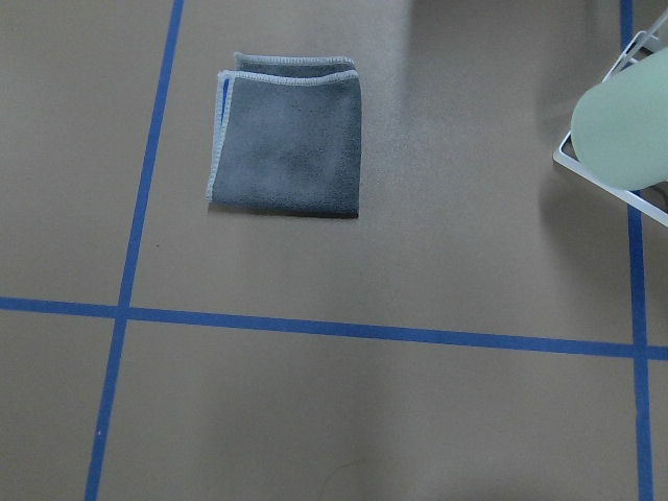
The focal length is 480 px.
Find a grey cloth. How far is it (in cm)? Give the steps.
Pixel: (288, 112)
Endpoints: (214, 131), (360, 138)
Size in the image = √((360 − 214)² + (138 − 131)²) = 146 px
True size ≈ 12.7 cm
Distance from the camera = focal length × true size ÷ size in the image = 480 × 12.7 ÷ 146 = 41.8 cm
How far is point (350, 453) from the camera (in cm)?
35.6
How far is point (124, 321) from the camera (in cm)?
38.9
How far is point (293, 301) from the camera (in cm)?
38.2
